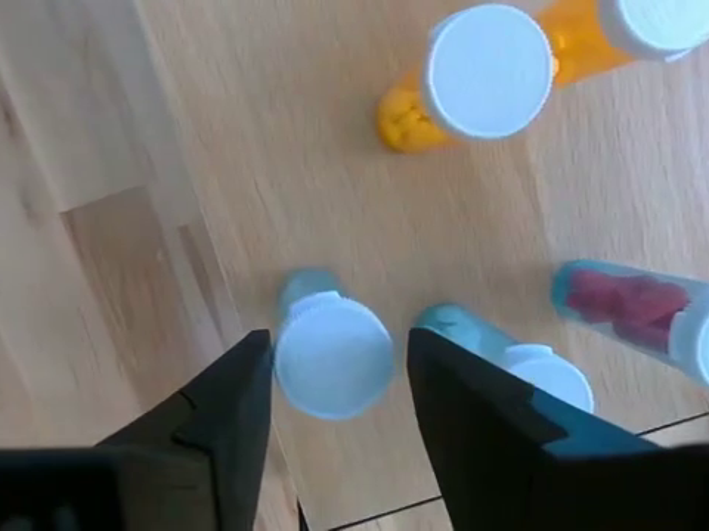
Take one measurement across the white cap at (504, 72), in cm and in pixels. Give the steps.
Actual size ≈ 2.6 cm
Edge pixels: (424, 72), (551, 72)
Apparent size = 551 − 424 = 127 px
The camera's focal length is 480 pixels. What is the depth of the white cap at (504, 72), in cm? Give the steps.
Distance from the camera = focal length × actual size ÷ apparent size = 480 × 2.6 ÷ 127 = 9.8 cm
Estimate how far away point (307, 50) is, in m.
0.154
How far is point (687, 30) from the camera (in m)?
0.099
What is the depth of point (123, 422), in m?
0.216
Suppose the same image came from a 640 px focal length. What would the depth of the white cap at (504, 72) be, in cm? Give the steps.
Distance from the camera = focal length × actual size ÷ apparent size = 640 × 2.6 ÷ 127 = 13.1 cm
